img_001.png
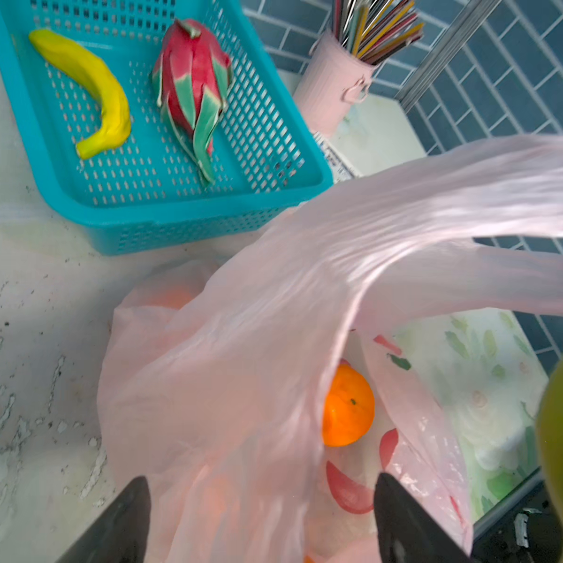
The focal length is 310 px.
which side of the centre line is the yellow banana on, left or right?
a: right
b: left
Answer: b
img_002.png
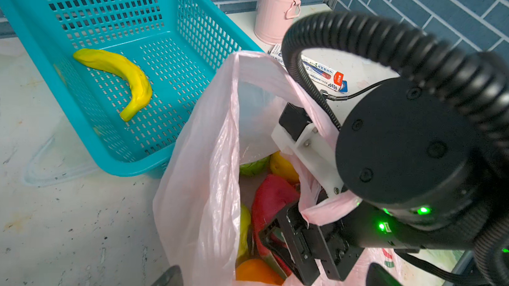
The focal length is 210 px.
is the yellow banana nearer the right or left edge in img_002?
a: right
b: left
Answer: b
